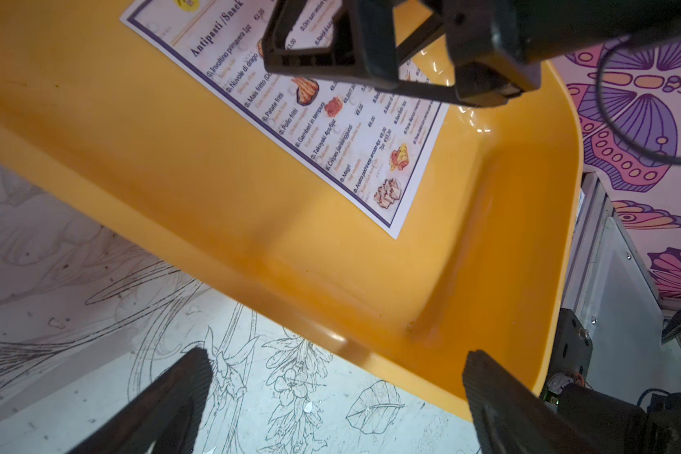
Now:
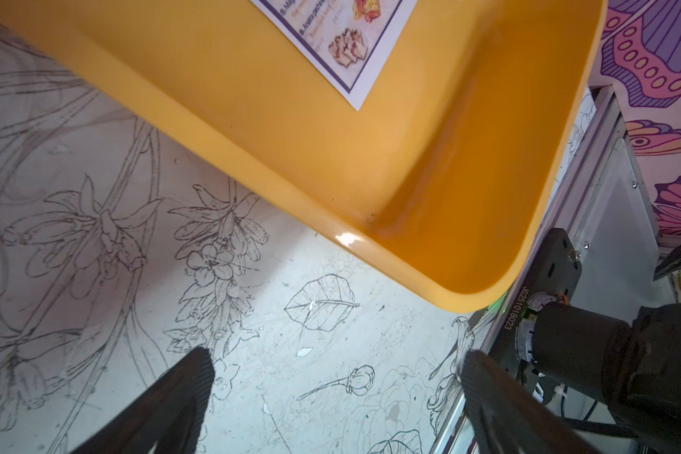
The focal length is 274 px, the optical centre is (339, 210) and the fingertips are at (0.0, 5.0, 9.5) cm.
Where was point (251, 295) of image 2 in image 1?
[321, 409]
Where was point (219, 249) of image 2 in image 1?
[297, 372]
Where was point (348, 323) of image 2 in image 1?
[396, 424]
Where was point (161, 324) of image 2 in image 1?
[255, 444]
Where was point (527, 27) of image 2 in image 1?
[522, 159]
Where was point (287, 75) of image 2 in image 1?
[345, 224]
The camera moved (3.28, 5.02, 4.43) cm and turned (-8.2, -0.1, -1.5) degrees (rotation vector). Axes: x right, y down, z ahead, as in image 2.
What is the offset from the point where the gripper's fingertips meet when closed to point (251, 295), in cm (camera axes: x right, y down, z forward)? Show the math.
Same point in image 1: (321, 409)
Lens distortion: small
With the camera's turn undone = (321, 409) rotated by (8.2, 0.1, 1.5) degrees = (319, 354)
Parallax in x = 319 − 251 = 68 px
Pixels from centre = 319 − 339 = -20 px
Depth = (focal length × move right − pixels from centre × move ahead) ÷ parallax = (274 × 3.28 − (-20) × 4.43) ÷ 68 = (898.72 − (-88.6)) ÷ 68 = 987.32 ÷ 68 = 14.5 cm
Right of the camera ≈ -4.6 cm
Down from the camera ≈ 4.2 cm
From the fingertips = (right, down, depth) − fingertips = (-4.6, 4.2, 14.5) − (0.0, 5.0, 9.5) = (-4.6, -0.8, 5.0) cm
Would closing now pinch that exact spot? no
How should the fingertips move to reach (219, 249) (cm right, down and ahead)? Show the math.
Same point in image 1: (297, 372)
Lens distortion: small
With the camera's turn undone = (297, 372) rotated by (8.2, 0.1, 1.5) degrees = (297, 322)
Parallax in x = 297 − 219 = 78 px
Pixels from centre = 297 − 339 = -42 px
Depth = (focal length × move right − pixels from centre × move ahead) ÷ parallax = (274 × 3.28 − (-42) × 4.43) ÷ 78 = (898.72 − (-186.06)) ÷ 78 = 1084.78 ÷ 78 = 13.9 cm
Right of the camera = (x − centre x) × depth ÷ focal length = (219 − 339) × 13.9 ÷ 274 = -6.1 cm
Down from the camera = (y − centre y) × depth ÷ focal length = (249 − 210) × 13.9 ÷ 274 = 2.0 cm
From the fingertips = (right, down, depth) − fingertips = (-6.1, 2.0, 13.9) − (0.0, 5.0, 9.5) = (-6.1, -3.0, 4.4) cm
Would closing now pinch that exact spot? no
